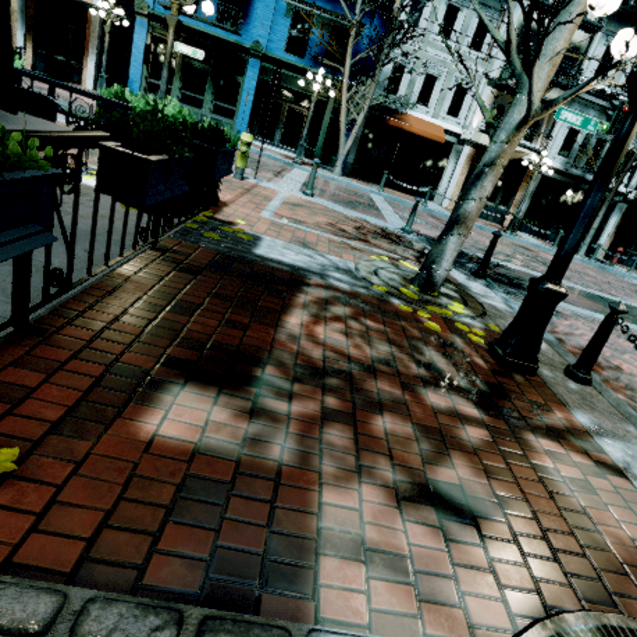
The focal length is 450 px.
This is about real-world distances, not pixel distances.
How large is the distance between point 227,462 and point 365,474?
686 millimetres

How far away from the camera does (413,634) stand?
5.07 feet

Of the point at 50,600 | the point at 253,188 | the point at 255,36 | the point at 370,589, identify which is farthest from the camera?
the point at 255,36

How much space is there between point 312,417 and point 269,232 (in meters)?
4.22

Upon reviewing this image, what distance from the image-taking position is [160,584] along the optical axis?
1.50m

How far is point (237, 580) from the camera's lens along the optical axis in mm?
1578

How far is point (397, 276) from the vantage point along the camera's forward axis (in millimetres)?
6085

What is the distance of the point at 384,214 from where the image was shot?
42.9ft

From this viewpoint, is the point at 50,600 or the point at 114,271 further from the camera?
the point at 114,271

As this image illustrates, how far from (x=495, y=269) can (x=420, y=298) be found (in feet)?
18.4

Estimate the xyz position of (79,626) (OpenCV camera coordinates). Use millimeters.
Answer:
(-667, 872, 1313)

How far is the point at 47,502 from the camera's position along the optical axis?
5.51ft

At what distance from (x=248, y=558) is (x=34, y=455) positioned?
945 millimetres

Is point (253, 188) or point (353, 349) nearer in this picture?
point (353, 349)

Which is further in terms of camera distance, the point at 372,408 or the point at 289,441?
the point at 372,408

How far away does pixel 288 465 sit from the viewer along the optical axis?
7.11 feet

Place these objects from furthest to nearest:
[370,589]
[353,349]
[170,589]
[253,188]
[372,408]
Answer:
[253,188] > [353,349] > [372,408] > [370,589] > [170,589]

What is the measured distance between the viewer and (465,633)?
5.20 feet

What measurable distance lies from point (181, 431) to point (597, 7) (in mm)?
3981

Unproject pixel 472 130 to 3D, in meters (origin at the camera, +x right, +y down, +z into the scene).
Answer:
(7.71, -9.36, 21.64)

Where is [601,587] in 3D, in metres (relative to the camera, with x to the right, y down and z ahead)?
(1.32, 1.25, 1.96)

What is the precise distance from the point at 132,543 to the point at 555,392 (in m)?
3.60

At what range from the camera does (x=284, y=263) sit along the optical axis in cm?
512
